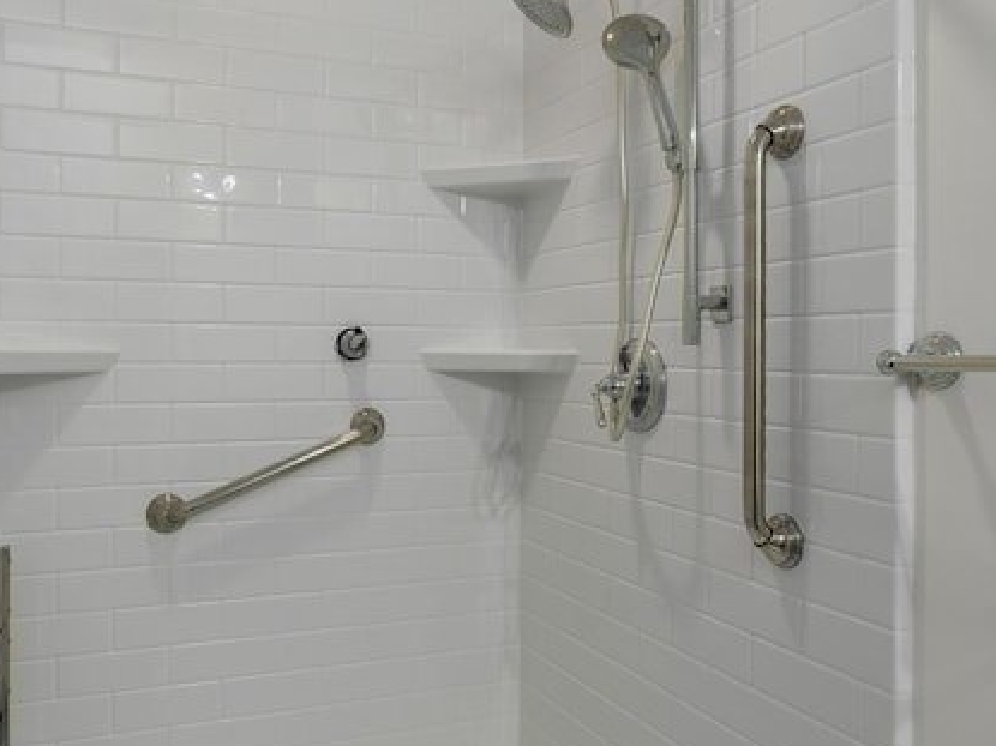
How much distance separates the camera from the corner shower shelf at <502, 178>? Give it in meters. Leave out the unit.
1.63
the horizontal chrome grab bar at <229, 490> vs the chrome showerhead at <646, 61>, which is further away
horizontal chrome grab bar
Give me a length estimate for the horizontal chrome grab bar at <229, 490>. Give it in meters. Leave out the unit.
0.37
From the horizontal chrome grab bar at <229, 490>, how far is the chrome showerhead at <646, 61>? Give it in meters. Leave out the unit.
0.85
